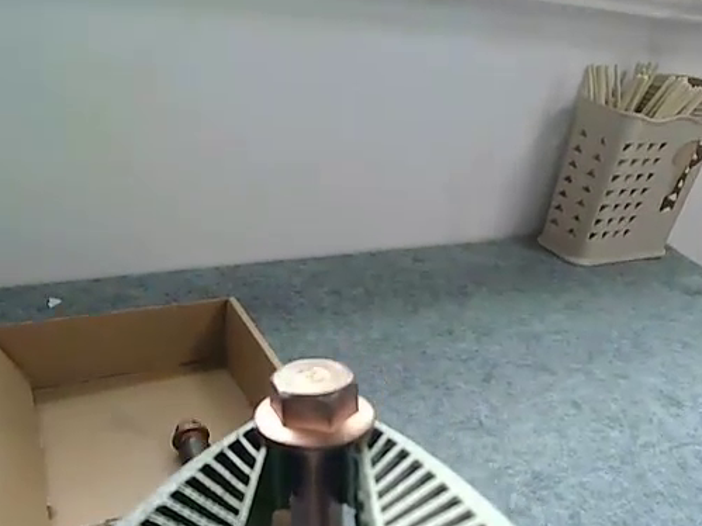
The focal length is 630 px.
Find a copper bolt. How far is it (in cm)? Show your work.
Pixel: (190, 439)
Opposite edges: (173, 447), (207, 430)
Size in pixels = √((207 − 173)² + (447 − 430)²) = 38 px
Real size ≈ 2.0 cm
Distance = focal length × real size / size in pixels = 630 × 2.0 / 38 = 33.2 cm
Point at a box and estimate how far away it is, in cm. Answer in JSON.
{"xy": [80, 398], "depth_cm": 37.9}
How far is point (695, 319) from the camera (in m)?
0.598
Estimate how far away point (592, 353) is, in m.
0.518
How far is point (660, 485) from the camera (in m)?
0.393
